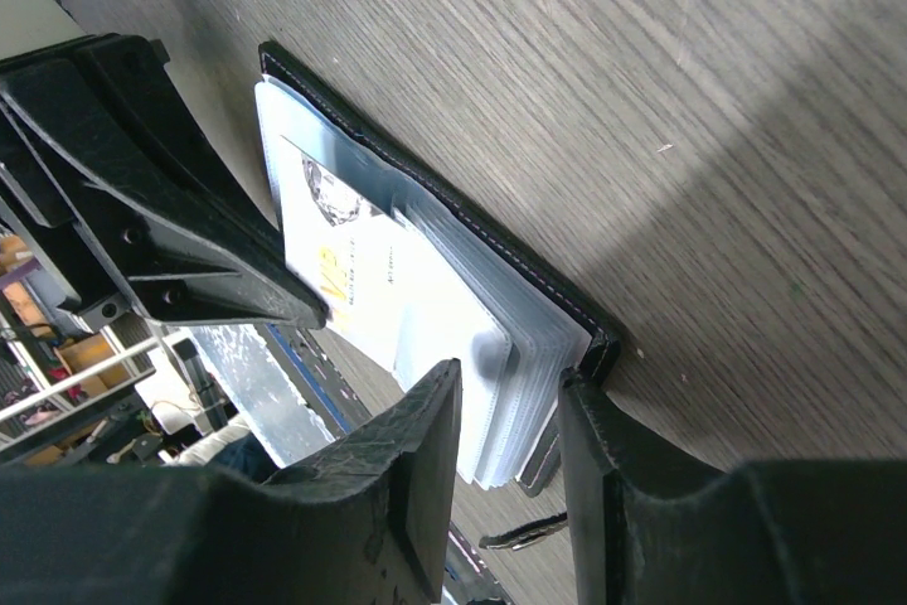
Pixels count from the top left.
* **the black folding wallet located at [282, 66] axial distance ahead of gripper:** 9.2 cm
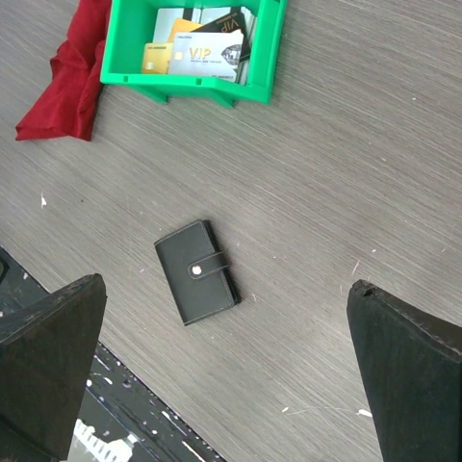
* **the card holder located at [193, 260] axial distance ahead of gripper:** 19.8 cm
